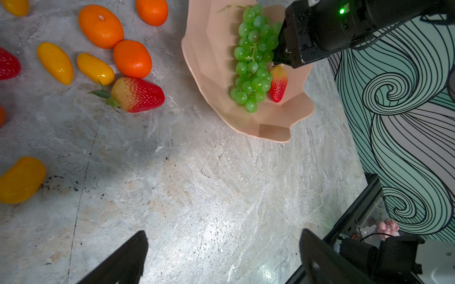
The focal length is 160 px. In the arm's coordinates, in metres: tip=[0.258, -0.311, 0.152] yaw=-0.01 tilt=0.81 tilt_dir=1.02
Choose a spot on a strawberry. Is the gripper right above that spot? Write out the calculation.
Strawberry: pixel (138, 96)
Going straight down, the gripper lands at: (175, 204)
Gap right in the picture ~ -0.056 m
Gap up in the picture ~ 0.122 m
Picture right, in the arm's axes = (cos(yaw), sin(yaw)) = (cos(-0.01), sin(-0.01)) = (1.000, -0.010)
Picture up, in the arm's axes = (-sin(yaw), cos(yaw)) = (0.010, 1.000)
Move = gap right * picture right + gap up * picture up = -0.056 * (1.000, -0.010) + 0.122 * (0.010, 1.000) = (-0.055, 0.123) m
Target = tip + move = (0.258, -0.311) + (-0.055, 0.123) = (0.203, -0.188) m
Distance to move = sqrt((-0.055)**2 + 0.123**2) = 0.135 m
Lined up (within 0.02 m)? 0.135 >= 0.02, so no
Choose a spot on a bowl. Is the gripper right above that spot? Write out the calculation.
Bowl: pixel (211, 38)
Going straight down, the gripper lands at: (175, 204)
Gap right in the picture ~ 0.038 m
Gap up in the picture ~ 0.241 m
Picture right, in the arm's axes = (cos(yaw), sin(yaw)) = (cos(-0.01), sin(-0.01)) = (1.000, -0.010)
Picture up, in the arm's axes = (-sin(yaw), cos(yaw)) = (0.010, 1.000)
Move = gap right * picture right + gap up * picture up = 0.038 * (1.000, -0.010) + 0.241 * (0.010, 1.000) = (0.040, 0.241) m
Target = tip + move = (0.258, -0.311) + (0.040, 0.241) = (0.298, -0.070) m
Distance to move = sqrt(0.040**2 + 0.241**2) = 0.244 m
Lined up (within 0.02 m)? 0.244 >= 0.02, so no
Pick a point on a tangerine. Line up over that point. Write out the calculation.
Tangerine: pixel (131, 56)
Going straight down, the gripper lands at: (175, 204)
Gap right in the picture ~ -0.067 m
Gap up in the picture ~ 0.167 m
Picture right, in the arm's axes = (cos(yaw), sin(yaw)) = (cos(-0.01), sin(-0.01)) = (1.000, -0.010)
Picture up, in the arm's axes = (-sin(yaw), cos(yaw)) = (0.010, 1.000)
Move = gap right * picture right + gap up * picture up = -0.067 * (1.000, -0.010) + 0.167 * (0.010, 1.000) = (-0.065, 0.168) m
Target = tip + move = (0.258, -0.311) + (-0.065, 0.168) = (0.193, -0.143) m
Distance to move = sqrt((-0.065)**2 + 0.168**2) = 0.180 m
Lined up already (within 0.02 m)? 0.180 >= 0.02, so no
